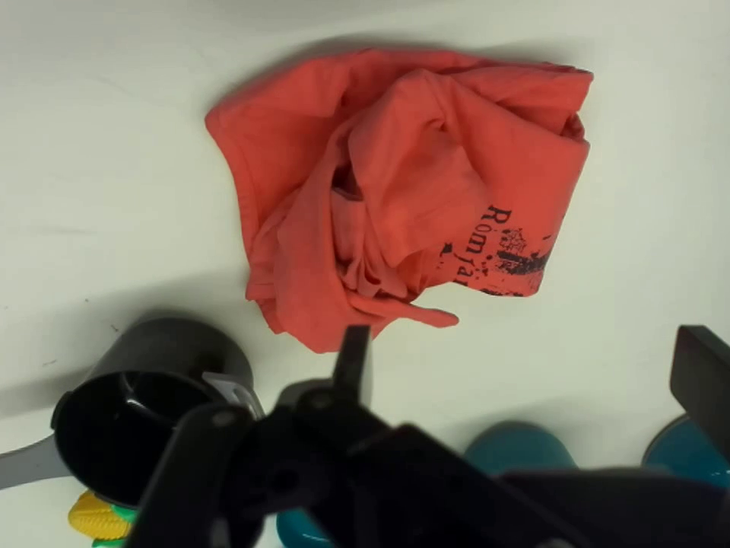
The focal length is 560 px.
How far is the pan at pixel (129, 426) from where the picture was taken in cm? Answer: About 43.0 centimetres
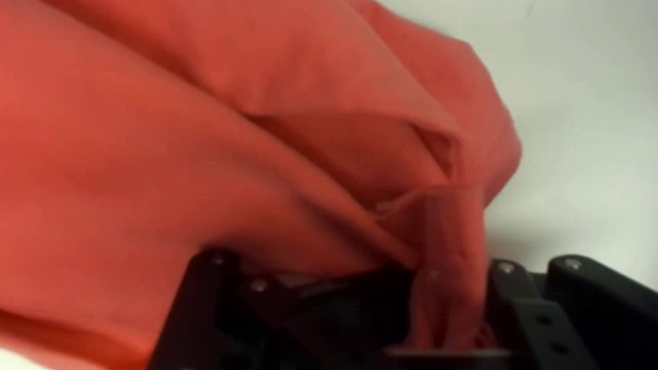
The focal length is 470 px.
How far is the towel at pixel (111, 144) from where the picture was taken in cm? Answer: About 12.6 centimetres
